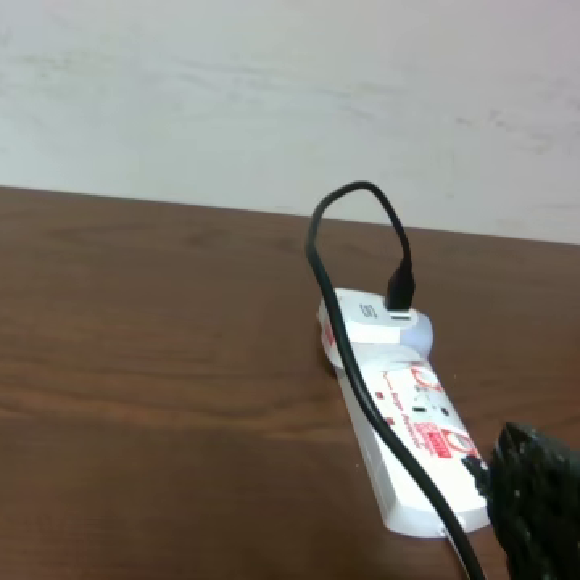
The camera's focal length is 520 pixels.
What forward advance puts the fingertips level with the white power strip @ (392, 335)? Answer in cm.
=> 21.4 centimeters.
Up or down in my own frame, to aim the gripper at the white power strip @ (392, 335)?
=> Down.
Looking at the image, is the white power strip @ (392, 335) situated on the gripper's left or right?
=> Right.
